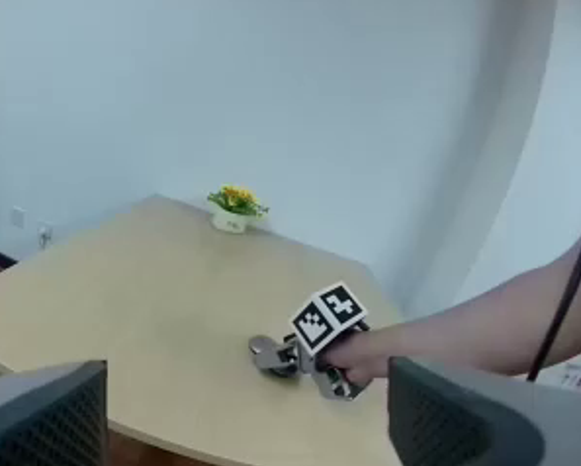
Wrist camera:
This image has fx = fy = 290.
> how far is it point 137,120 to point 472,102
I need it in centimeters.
Roughly 149.6 centimeters in a straight line.
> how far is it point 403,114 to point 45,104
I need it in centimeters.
Roughly 171.2 centimeters in a straight line.
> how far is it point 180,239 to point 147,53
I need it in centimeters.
Roughly 87.6 centimeters in a straight line.
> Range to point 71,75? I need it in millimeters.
1089 millimeters or so.
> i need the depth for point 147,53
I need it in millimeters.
Looks like 1086 millimeters.
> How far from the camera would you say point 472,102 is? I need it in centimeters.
Point 472,102 sits about 115.4 centimeters away.
